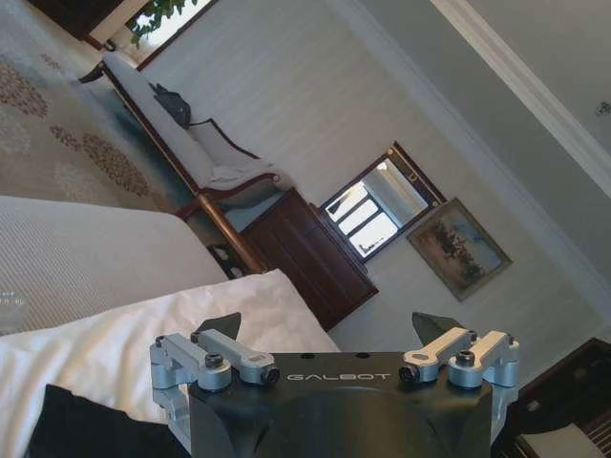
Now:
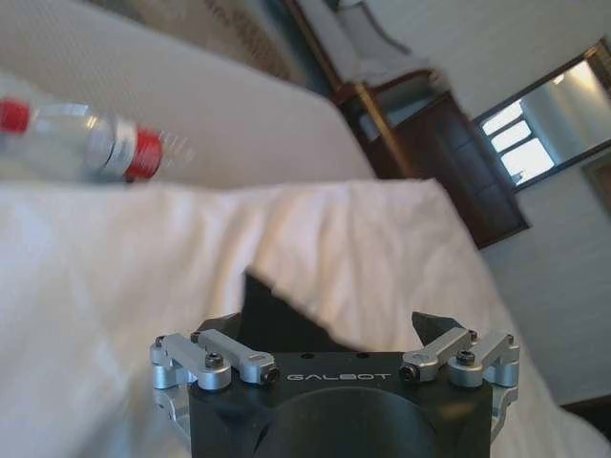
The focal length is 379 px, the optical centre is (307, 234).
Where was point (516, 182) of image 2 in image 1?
[363, 255]
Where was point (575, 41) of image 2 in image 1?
[379, 144]
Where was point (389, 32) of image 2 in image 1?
[237, 142]
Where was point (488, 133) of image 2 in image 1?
[333, 217]
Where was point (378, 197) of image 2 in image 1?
[204, 302]
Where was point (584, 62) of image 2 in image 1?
[388, 159]
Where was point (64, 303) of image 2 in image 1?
out of view
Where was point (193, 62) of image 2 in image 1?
[28, 214]
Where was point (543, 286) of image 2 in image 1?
[403, 340]
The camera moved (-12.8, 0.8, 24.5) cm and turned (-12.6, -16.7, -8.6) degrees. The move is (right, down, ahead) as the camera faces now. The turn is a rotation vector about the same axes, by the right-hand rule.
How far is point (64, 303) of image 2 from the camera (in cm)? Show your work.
Same point in image 1: out of view, so can't triangulate
Depth by eye ≈ 15.9 cm
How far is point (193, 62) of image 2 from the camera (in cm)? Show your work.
Same point in image 1: (28, 214)
Lens distortion: small
With the camera's turn undone = (28, 214) rotated by (12.6, 16.7, 8.6) degrees = (175, 107)
Disparity in y = 107 - 62 = 45 px
Pixels from centre = 107 - 234 = -127 px
Depth = (focal length * move down - pixels from centre * move ahead) / disparity = (379 * 0.8 - (-127) * 24.5) / 45 = (303.2 - (-3111.5)) / 45 = 3414.7 / 45 = 75.9 cm
